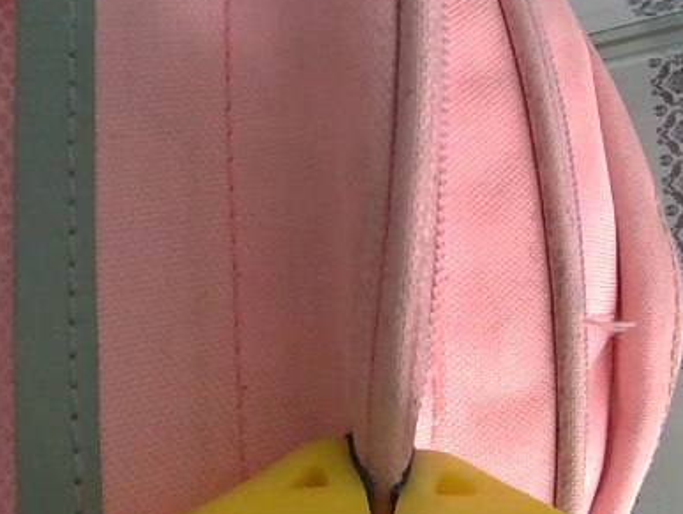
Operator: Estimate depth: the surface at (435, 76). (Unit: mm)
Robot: Approx. 89 millimeters
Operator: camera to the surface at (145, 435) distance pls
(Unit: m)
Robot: Approx. 0.097 meters
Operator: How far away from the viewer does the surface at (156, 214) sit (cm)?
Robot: Approx. 9.9 centimeters
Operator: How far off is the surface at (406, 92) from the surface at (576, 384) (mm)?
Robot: Approx. 66 millimeters
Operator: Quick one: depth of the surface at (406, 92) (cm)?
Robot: Approx. 8.8 centimeters
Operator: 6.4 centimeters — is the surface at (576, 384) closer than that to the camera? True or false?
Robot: False
